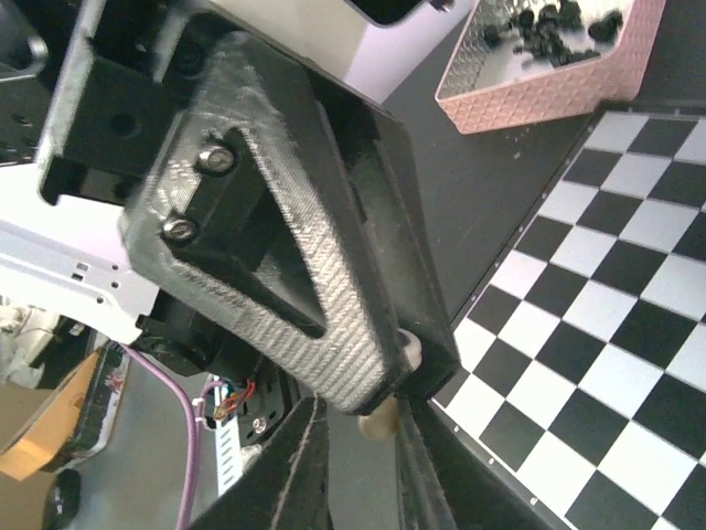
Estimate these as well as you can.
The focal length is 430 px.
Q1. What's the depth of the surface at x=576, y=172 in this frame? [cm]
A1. approximately 32 cm

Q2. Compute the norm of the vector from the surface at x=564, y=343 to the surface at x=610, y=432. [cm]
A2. approximately 6 cm

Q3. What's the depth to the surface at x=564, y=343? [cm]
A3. approximately 27 cm

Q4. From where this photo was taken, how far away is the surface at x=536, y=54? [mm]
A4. approximately 429 mm

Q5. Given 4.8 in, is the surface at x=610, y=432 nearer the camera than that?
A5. no

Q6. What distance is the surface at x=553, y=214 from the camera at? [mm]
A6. approximately 319 mm

